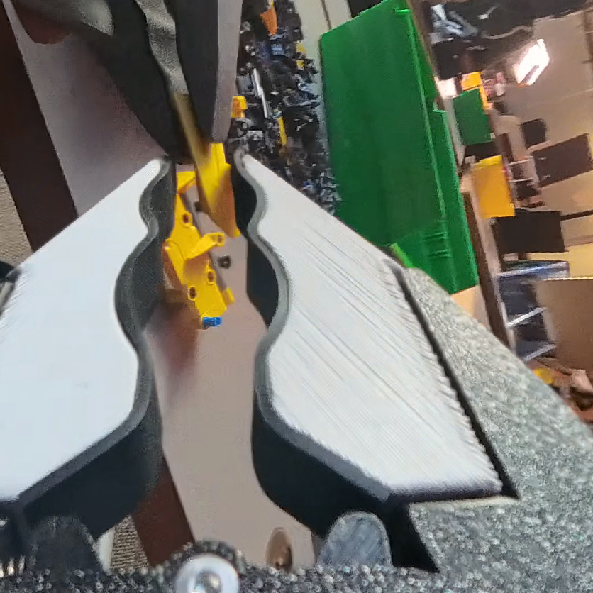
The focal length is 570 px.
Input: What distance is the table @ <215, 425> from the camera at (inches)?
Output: 12 in
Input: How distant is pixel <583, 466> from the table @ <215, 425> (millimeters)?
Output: 246 mm
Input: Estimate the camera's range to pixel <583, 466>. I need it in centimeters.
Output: 8 cm
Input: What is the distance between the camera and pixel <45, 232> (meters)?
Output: 0.23 m
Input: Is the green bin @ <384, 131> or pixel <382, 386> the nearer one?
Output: pixel <382, 386>
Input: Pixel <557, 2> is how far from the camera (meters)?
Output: 2.06 m
